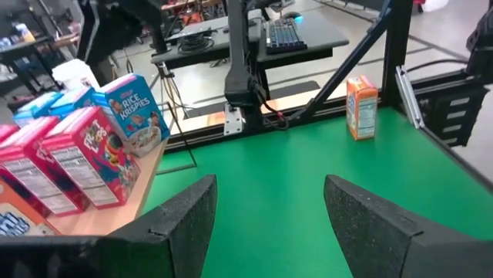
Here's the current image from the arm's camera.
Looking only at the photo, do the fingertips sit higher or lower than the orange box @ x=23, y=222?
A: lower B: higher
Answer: B
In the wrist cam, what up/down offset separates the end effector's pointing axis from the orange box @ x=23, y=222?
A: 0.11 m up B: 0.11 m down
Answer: B
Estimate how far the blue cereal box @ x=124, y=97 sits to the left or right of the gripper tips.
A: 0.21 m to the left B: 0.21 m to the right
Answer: A
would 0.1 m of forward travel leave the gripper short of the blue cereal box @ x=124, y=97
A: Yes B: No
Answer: A
